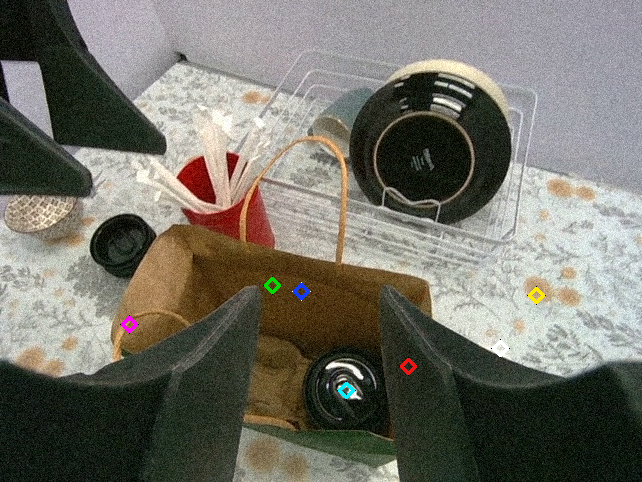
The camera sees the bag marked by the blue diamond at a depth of 36.1 centimeters.
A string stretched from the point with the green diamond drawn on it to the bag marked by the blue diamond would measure 2.8 centimeters.
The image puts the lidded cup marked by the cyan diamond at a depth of 38.8 centimeters.
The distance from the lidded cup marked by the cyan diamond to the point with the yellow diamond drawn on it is 33.3 centimeters.
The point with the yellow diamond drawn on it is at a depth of 55.5 centimeters.
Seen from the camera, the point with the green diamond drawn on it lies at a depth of 36.7 centimeters.
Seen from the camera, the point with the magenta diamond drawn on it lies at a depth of 27.5 centimeters.
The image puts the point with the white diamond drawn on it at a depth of 51.7 centimeters.
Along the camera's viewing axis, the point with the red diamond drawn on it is 10.0 centimeters out.
